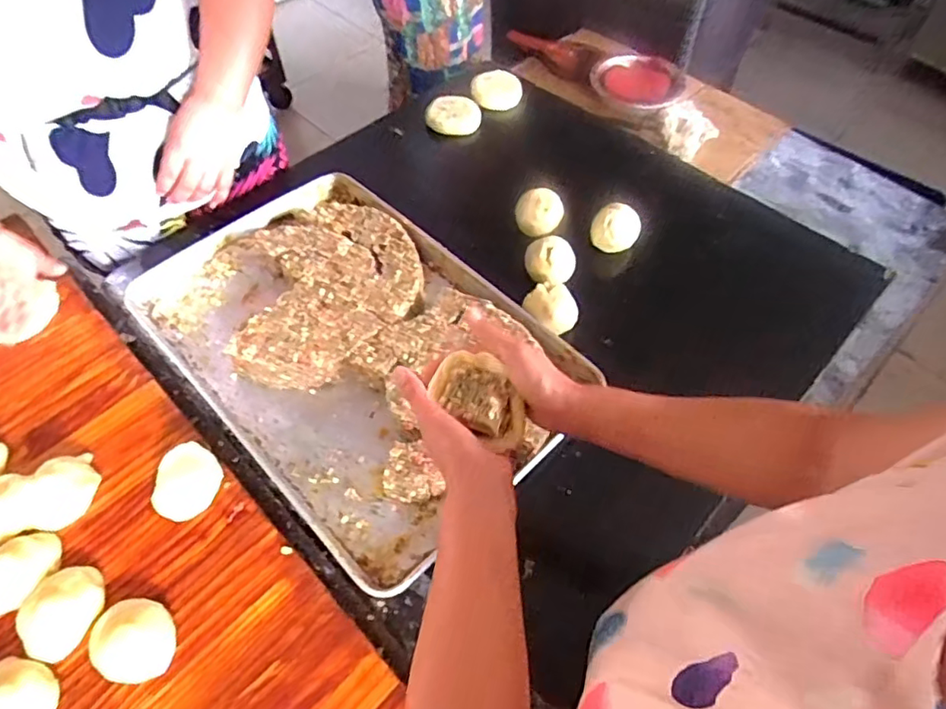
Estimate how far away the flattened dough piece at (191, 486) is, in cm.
67.9
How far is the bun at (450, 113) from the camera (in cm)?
113.5
